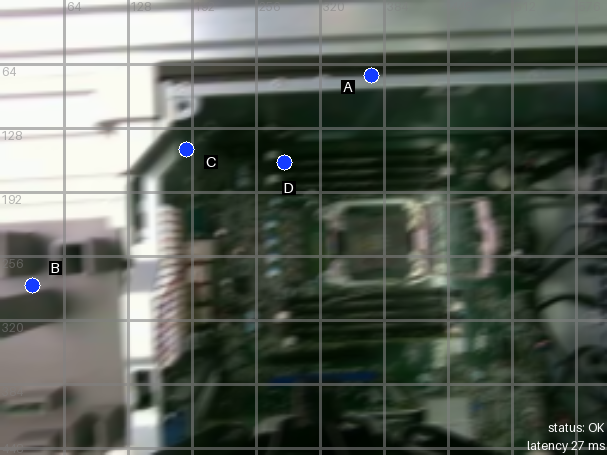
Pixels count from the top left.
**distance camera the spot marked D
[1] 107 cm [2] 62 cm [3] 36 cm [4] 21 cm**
[3] 36 cm

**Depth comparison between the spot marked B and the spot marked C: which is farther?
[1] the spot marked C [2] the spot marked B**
[2] the spot marked B

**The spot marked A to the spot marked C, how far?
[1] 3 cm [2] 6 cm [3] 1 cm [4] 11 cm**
[4] 11 cm

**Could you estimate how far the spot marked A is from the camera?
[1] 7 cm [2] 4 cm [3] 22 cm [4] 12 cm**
[3] 22 cm

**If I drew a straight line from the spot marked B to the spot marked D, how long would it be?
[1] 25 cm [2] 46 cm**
[1] 25 cm

